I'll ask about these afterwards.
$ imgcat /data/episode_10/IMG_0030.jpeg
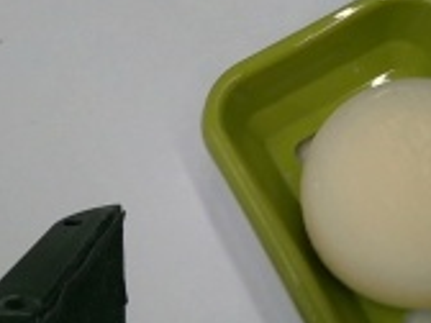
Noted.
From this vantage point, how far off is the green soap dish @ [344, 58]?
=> 19.8 centimeters.
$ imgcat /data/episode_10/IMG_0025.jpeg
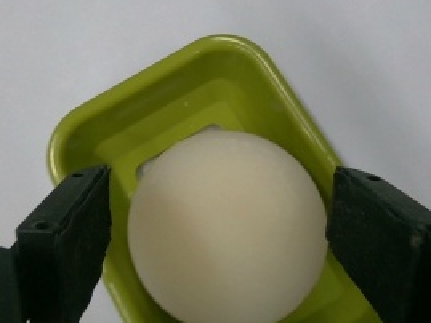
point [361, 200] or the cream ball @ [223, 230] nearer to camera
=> Point [361, 200].
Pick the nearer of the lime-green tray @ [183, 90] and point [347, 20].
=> The lime-green tray @ [183, 90].
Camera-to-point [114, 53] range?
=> 16.9 centimeters.
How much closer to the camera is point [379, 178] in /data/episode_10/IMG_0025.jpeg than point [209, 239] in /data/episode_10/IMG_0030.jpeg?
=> 10.9 centimeters.
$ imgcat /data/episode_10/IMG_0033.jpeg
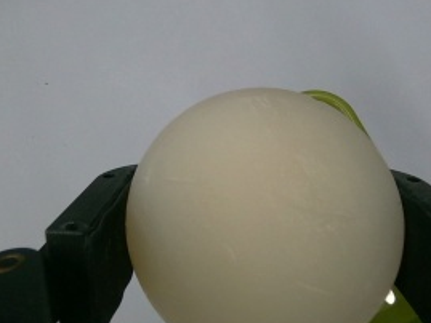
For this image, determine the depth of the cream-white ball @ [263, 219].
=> 7.1 centimeters.
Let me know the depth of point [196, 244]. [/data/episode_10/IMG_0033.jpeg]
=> 7.3 centimeters.
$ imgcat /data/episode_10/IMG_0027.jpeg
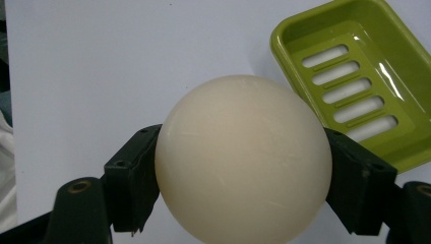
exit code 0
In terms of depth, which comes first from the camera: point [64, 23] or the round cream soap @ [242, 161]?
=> The round cream soap @ [242, 161].
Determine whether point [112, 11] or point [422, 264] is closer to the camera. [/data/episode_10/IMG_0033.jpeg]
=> Point [422, 264].
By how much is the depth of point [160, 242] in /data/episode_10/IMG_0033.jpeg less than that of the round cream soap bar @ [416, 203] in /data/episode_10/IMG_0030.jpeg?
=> 7.6 centimeters.
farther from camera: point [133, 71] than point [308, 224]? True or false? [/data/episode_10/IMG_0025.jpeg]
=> True.
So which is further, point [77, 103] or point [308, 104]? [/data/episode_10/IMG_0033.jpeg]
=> Point [77, 103].
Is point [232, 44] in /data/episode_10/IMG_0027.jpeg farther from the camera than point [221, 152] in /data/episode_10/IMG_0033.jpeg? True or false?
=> True.
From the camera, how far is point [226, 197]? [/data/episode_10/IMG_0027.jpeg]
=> 7.1 centimeters.
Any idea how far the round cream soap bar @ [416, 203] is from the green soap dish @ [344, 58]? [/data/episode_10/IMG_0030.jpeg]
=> 6.8 centimeters.
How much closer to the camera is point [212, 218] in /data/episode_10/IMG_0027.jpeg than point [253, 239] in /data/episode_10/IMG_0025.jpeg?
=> 3.9 centimeters.
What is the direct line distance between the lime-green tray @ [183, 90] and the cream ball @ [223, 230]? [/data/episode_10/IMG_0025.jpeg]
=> 6.4 centimeters.
